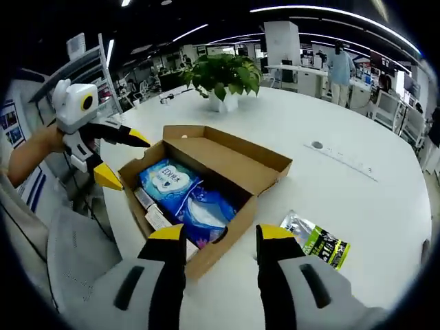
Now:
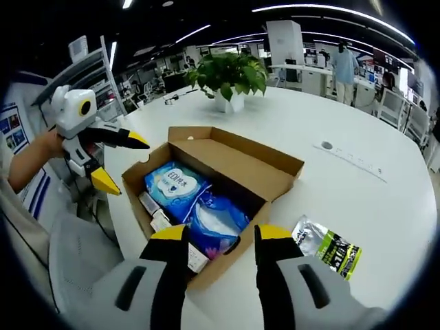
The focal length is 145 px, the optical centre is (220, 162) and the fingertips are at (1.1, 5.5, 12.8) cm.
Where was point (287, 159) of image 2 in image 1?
[275, 157]
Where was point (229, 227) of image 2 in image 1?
[218, 220]
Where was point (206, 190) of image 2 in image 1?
[198, 185]
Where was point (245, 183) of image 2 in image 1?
[234, 179]
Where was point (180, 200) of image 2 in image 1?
[173, 194]
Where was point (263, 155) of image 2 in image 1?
[252, 153]
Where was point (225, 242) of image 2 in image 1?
[214, 233]
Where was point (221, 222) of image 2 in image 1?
[211, 215]
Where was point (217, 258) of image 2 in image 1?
[206, 247]
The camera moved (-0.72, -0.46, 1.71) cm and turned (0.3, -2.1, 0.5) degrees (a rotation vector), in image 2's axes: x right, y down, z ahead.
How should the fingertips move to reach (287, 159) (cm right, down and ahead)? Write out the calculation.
Same point in image 1: (275, 157)
Lens distortion: small
With the camera's turn undone = (275, 157) rotated by (-0.3, 2.1, -0.5) degrees = (281, 157)
Parallax in x = 281 - 287 = -6 px, too small to triangulate
Depth by eye: about 30.0 cm
Right of the camera: about 14.7 cm
Down from the camera: about -0.6 cm
From the fingertips = (right, down, depth) - fingertips = (14.7, -0.6, 30.0) - (1.1, 5.5, 12.8) = (13.6, -6.1, 17.2) cm
Between the fingers? no
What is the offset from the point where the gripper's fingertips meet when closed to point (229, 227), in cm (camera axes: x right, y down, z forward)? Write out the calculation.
Same point in image 1: (218, 220)
Lens distortion: small
With the camera's turn undone = (218, 220) rotated by (-0.3, 2.1, -0.5) degrees = (224, 221)
Parallax in y = 221 - 227 = -6 px, too small to triangulate
Depth by eye: about 20.2 cm
Right of the camera: about 1.3 cm
Down from the camera: about 9.8 cm
From the fingertips = (right, down, depth) - fingertips = (1.3, 9.8, 20.2) - (1.1, 5.5, 12.8) = (0.2, 4.3, 7.4) cm
Between the fingers? no
